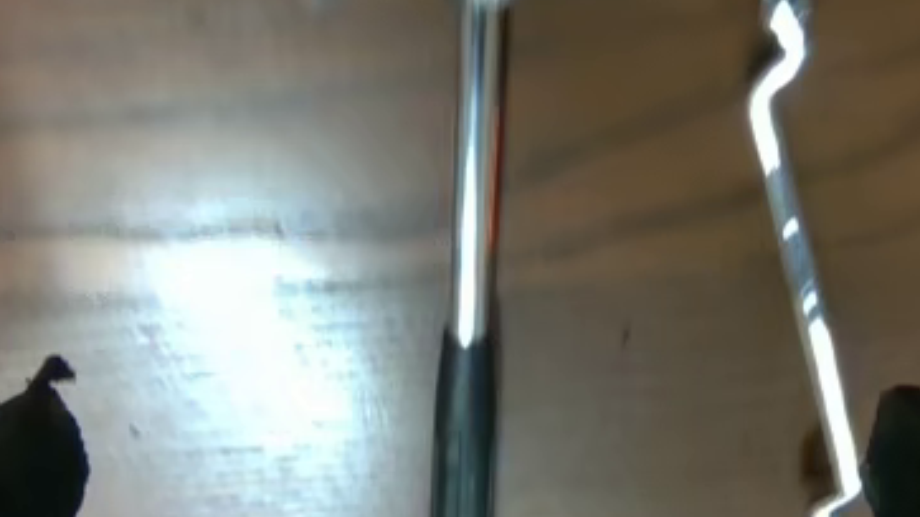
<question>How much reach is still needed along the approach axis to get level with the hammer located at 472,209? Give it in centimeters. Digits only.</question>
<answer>9.7</answer>
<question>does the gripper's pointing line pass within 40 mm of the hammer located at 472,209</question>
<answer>Yes.</answer>
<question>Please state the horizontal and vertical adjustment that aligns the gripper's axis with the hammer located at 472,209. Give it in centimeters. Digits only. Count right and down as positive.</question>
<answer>0.1, 2.0</answer>
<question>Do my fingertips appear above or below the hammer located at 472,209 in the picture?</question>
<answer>Below.</answer>
